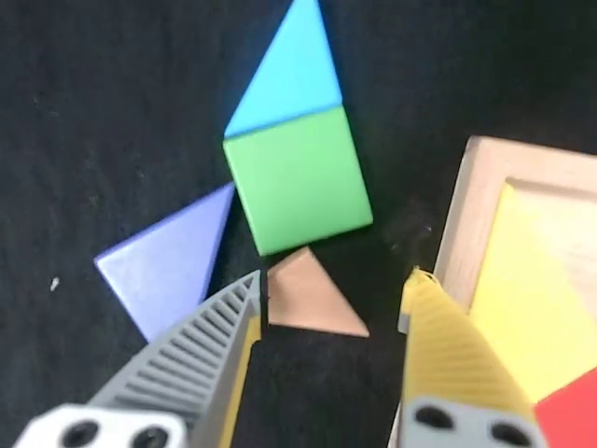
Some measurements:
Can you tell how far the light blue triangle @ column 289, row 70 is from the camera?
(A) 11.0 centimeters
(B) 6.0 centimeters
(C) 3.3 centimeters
A
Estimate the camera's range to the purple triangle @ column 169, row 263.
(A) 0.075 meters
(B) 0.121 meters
B
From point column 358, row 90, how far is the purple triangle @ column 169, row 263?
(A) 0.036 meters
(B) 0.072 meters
B
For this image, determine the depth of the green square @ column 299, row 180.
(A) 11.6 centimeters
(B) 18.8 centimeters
A
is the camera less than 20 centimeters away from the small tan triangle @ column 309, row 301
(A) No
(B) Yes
B
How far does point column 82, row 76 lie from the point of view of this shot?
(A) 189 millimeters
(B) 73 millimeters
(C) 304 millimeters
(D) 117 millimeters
D
